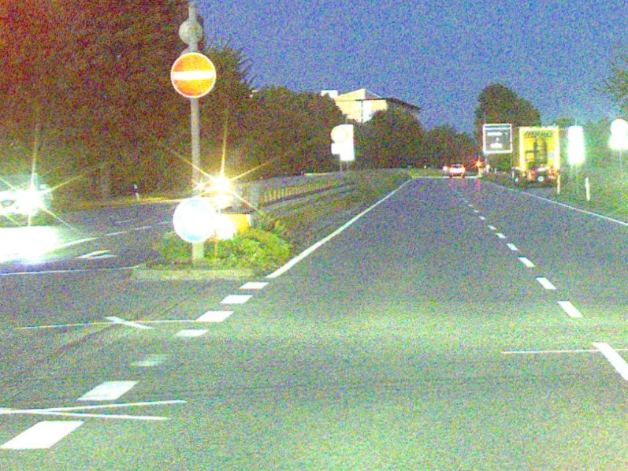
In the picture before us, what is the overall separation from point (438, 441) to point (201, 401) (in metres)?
2.92

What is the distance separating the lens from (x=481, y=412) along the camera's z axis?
1675 centimetres

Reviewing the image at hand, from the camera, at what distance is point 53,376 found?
19.7 m

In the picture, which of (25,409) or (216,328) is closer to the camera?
(25,409)

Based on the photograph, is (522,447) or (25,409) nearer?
(522,447)

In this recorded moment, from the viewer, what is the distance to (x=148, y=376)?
773 inches

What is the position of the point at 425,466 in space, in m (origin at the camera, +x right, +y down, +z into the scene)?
(0.56, 1.16, 13.66)

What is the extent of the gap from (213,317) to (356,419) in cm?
1056

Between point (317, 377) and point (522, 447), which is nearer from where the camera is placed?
point (522, 447)

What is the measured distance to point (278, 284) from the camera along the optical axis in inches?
1293

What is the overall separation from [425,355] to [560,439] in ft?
20.6

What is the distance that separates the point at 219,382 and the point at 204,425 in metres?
2.98

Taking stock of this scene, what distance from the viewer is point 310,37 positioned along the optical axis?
1431 inches

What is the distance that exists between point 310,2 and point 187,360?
51.3 ft

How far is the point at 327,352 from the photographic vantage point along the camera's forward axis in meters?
22.0

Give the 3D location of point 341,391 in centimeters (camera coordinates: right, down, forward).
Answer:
(19, 105, 1833)

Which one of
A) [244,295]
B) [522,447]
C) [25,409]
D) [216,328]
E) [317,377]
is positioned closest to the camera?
[522,447]

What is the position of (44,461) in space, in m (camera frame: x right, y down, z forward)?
(-1.39, 1.16, 14.04)

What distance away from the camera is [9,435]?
1550cm

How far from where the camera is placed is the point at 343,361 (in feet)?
69.3

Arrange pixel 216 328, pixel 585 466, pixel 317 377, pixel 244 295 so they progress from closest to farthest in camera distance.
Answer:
pixel 585 466, pixel 317 377, pixel 216 328, pixel 244 295

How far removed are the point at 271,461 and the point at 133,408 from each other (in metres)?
3.03

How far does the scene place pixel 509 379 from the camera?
19.3m
